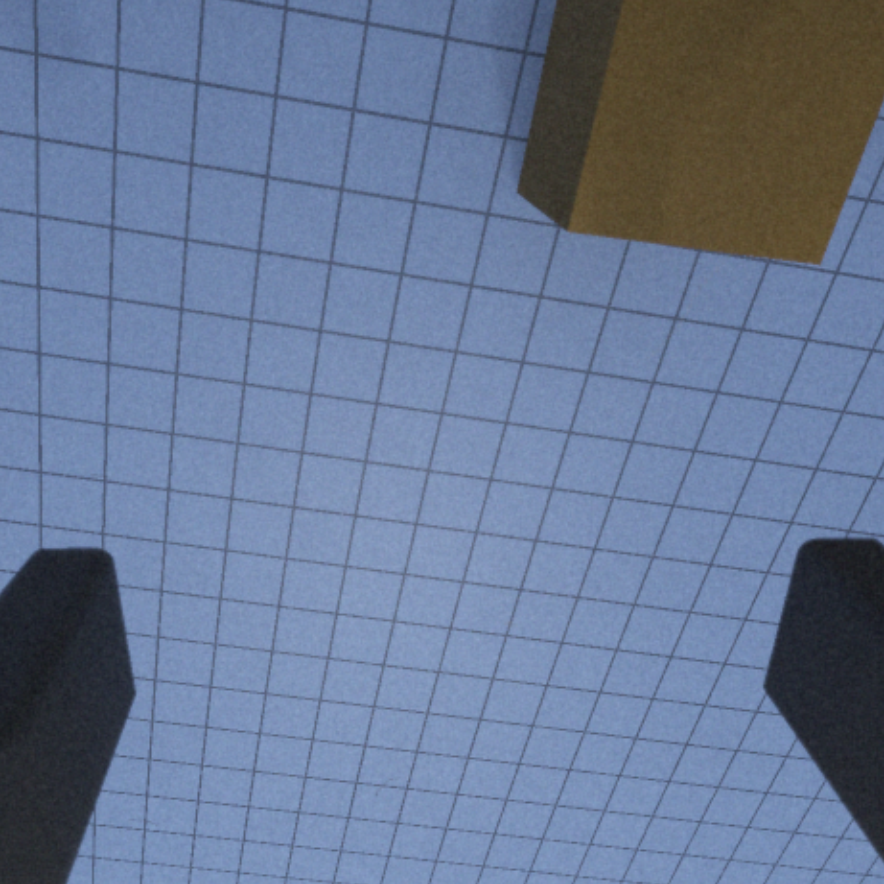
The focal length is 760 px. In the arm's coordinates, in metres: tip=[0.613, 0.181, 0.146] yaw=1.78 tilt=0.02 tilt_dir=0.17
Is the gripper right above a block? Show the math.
Block: pixel (708, 93)
Going straight down, the gripper lands at: (402, 343)
Offset right in the picture ≈ 0.042 m
Offset up in the picture ≈ 0.053 m
Picture right, in the arm's axes = (cos(yaw), sin(yaw)) = (cos(1.78), sin(1.78)) = (-0.208, 0.978)
Picture up, in the arm's axes = (-sin(yaw), cos(yaw)) = (-0.978, -0.208)
Move = offset right × picture right + offset up × picture up = 0.042 × (-0.208, 0.978) + 0.053 × (-0.978, -0.208) = (-0.061, 0.030) m
Target = tip + move = (0.613, 0.181) + (-0.061, 0.030) = (0.552, 0.211) m
Distance to move = √((-0.061)² + 0.030²) = 0.068 m
Lined up (within 0.02 m)? 0.068 ≥ 0.02, so no
